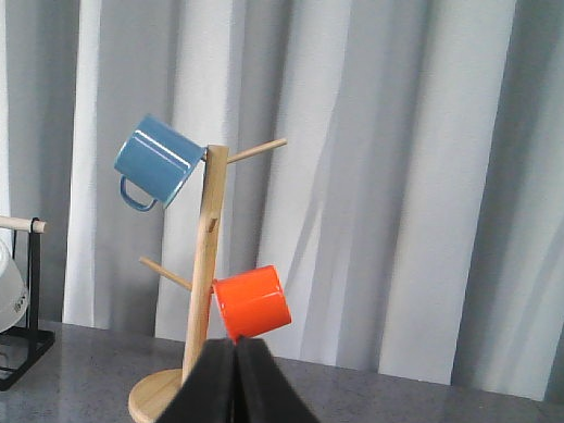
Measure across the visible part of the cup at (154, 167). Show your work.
Physical span ≈ 6.7 cm
Opposite edges: (122, 145), (181, 186)
Span in pixels = √((181 − 122)² + (186 − 145)²) = 72 px
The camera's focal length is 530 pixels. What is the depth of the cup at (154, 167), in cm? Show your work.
Depth = focal length × physical span / span in pixels = 530 × 6.7 / 72 = 49.3 cm
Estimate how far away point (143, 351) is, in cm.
71.2
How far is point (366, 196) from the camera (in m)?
0.682
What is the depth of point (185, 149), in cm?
51.5
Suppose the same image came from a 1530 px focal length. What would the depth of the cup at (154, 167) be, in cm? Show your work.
Depth = focal length × physical span / span in pixels = 1530 × 6.7 / 72 = 142.4 cm
